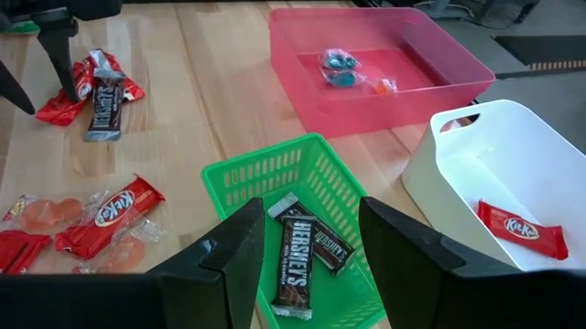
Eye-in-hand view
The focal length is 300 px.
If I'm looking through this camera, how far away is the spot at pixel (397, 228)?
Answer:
Roughly 79 mm.
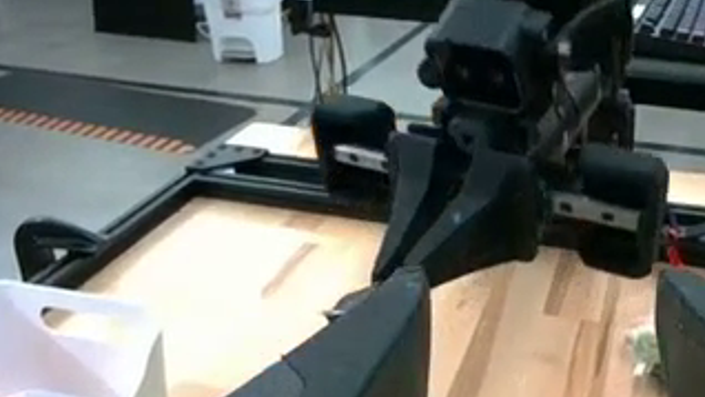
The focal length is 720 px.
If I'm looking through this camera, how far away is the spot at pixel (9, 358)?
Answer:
Roughly 490 mm.
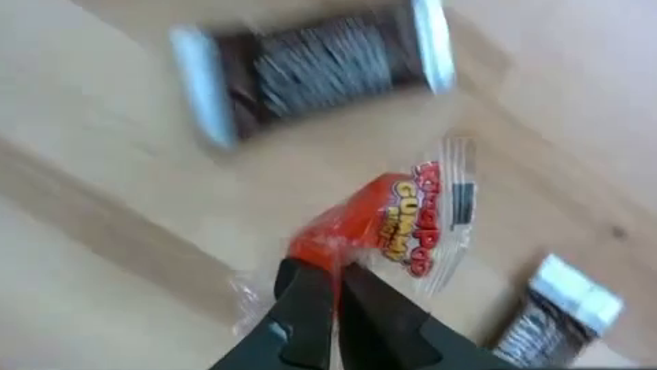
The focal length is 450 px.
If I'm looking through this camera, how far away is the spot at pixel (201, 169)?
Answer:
Roughly 136 mm.
